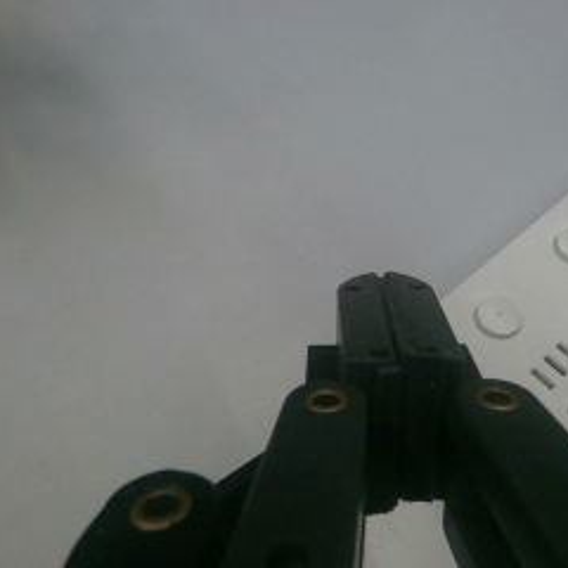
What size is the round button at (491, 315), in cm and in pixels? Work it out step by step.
Physical size ~ 1.5 cm
Edge pixels: (474, 315), (521, 315)
Size in pixels = 521 - 474 = 47 px
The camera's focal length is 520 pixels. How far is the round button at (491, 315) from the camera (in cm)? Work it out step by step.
Depth = focal length * physical size / size in pixels = 520 * 1.5 / 47 = 16.6 cm
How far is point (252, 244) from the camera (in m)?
0.221
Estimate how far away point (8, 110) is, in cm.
27.5
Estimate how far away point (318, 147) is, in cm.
25.3
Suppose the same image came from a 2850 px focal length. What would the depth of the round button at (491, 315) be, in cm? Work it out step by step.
Depth = focal length * physical size / size in pixels = 2850 * 1.5 / 47 = 91.0 cm
